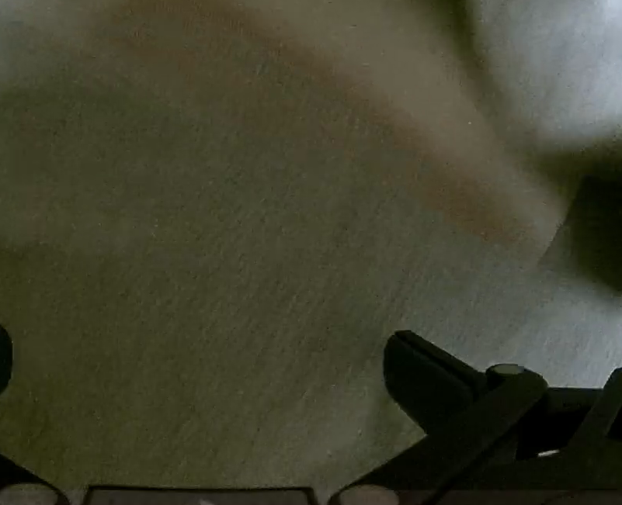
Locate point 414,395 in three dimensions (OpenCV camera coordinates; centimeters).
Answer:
(2.3, 3.1, 12.4)

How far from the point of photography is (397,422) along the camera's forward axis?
16.0 cm

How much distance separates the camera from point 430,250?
0.571 feet

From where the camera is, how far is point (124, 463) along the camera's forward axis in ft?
0.480

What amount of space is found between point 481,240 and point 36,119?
14.5 centimetres

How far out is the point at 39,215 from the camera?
15.8cm

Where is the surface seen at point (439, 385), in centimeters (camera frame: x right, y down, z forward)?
(2.6, 2.7, 11.3)

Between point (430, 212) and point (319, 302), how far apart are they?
0.045m

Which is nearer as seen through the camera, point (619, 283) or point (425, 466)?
point (425, 466)

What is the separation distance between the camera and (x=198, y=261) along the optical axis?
0.162 meters

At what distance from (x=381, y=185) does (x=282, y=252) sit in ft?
0.124

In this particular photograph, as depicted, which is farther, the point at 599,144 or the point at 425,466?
the point at 599,144

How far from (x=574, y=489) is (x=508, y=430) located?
20 mm

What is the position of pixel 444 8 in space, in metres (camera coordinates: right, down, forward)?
(0.052, -0.087, 0.196)

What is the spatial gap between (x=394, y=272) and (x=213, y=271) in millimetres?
53

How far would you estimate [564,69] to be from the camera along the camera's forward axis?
19.4 centimetres

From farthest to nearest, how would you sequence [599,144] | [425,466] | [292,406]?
[599,144] → [292,406] → [425,466]

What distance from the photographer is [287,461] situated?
0.153m

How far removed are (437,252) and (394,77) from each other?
60mm

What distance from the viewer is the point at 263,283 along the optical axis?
0.163m

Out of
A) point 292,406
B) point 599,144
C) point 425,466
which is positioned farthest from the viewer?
point 599,144

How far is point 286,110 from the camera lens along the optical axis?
0.584 ft
